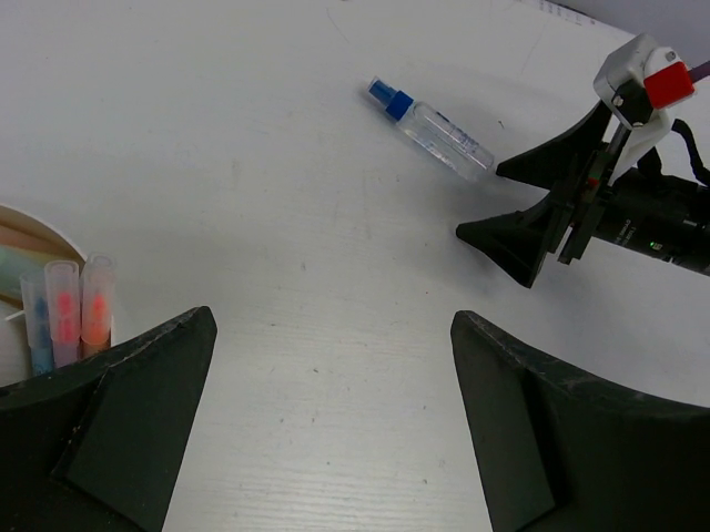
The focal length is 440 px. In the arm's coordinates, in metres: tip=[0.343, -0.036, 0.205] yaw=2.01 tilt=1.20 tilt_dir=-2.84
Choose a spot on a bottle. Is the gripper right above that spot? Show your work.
Bottle: at (437, 134)
Going straight down, the gripper lands at: (257, 362)
Gap right in the image ~ 0.142 m
Gap up in the image ~ 0.202 m
Image right, in the arm's axes = (cos(yaw), sin(yaw)) = (cos(2.01), sin(2.01)) = (-0.425, 0.905)
Image up, in the arm's axes = (-sin(yaw), cos(yaw)) = (-0.905, -0.425)
Move = gap right * image right + gap up * image up = 0.142 * (-0.425, 0.905) + 0.202 * (-0.905, -0.425) = (-0.243, 0.043) m
Target = tip + move = (0.343, -0.036) + (-0.243, 0.043) = (0.100, 0.007) m
Distance to move = sqrt((-0.243)**2 + 0.043**2) = 0.247 m
Lined up (within 0.02 m)? 0.247 >= 0.02, so no
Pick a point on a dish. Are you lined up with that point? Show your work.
Dish: at (43, 228)
Going straight down, the gripper lands at: (257, 362)
Gap right in the image ~ -0.122 m
Gap up in the image ~ 0.055 m
Image right, in the arm's axes = (cos(yaw), sin(yaw)) = (cos(2.01), sin(2.01)) = (-0.425, 0.905)
Image up, in the arm's axes = (-sin(yaw), cos(yaw)) = (-0.905, -0.425)
Move = gap right * image right + gap up * image up = -0.122 * (-0.425, 0.905) + 0.055 * (-0.905, -0.425) = (0.002, -0.134) m
Target = tip + move = (0.343, -0.036) + (0.002, -0.134) = (0.345, -0.170) m
Distance to move = sqrt(0.002**2 + (-0.134)**2) = 0.134 m
Lined up (within 0.02 m)? 0.134 >= 0.02, so no
